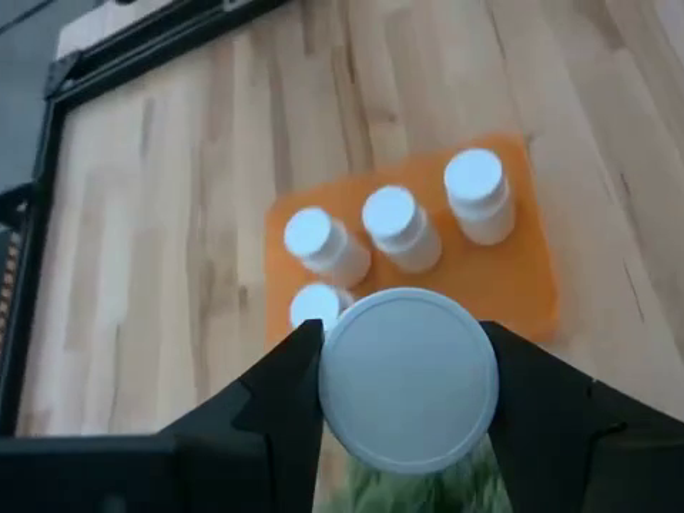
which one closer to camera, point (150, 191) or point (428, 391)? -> point (428, 391)
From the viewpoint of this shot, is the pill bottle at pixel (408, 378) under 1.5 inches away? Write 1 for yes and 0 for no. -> 0
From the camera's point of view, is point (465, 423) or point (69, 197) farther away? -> point (69, 197)
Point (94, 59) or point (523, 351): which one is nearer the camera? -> point (523, 351)
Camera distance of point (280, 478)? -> approximately 2.7 inches
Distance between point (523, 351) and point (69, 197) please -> approximately 24.4 inches
